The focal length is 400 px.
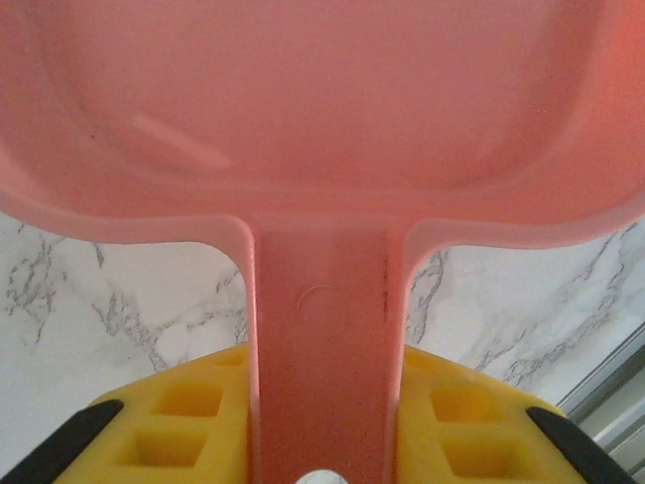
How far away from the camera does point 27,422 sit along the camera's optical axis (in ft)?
0.490

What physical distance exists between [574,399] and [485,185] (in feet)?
0.492

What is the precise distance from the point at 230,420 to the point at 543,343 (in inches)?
5.61

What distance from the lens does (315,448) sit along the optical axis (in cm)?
7.1

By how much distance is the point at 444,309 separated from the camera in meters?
0.145

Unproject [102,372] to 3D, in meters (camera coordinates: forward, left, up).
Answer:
(0.142, 0.080, -0.048)

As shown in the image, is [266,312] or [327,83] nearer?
[266,312]

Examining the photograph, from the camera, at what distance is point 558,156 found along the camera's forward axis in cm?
8.3

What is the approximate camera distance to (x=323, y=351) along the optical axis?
0.067 meters

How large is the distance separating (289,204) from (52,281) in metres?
0.090

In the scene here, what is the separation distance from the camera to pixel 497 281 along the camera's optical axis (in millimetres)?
142

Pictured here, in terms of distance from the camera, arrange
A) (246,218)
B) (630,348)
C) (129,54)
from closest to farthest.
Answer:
(246,218) < (129,54) < (630,348)

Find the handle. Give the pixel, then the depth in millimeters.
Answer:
(323, 333), 67 millimeters

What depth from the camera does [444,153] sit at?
0.092 metres

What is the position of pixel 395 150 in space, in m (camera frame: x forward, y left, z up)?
(0.092, -0.017, 0.021)

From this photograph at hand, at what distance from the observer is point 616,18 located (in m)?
0.081

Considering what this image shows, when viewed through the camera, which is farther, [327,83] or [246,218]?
[327,83]

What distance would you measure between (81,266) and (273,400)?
0.290 ft
